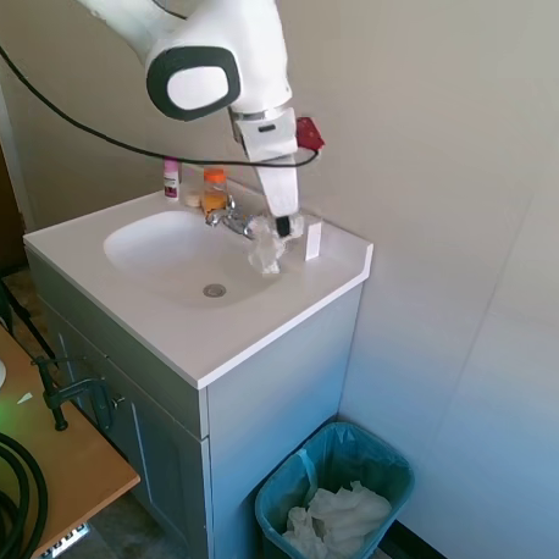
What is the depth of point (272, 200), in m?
0.624
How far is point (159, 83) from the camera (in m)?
0.551
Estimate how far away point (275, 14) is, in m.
0.550
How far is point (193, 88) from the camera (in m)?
0.555
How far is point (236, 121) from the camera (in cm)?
62.1
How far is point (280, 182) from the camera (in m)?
0.611
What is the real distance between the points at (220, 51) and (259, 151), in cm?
11.9
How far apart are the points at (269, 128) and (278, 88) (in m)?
0.051
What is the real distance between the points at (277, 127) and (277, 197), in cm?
8.6
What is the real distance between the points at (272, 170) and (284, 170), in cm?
1.5
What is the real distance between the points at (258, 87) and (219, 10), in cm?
9.3
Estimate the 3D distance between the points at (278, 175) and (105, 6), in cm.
29.3
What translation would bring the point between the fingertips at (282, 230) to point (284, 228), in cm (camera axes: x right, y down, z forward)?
0.3, 0.0, -1.2
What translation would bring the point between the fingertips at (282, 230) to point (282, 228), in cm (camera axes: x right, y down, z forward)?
-0.1, 0.0, -1.2
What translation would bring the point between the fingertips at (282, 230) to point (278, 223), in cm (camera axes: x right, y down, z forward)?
-0.7, -0.7, -2.2
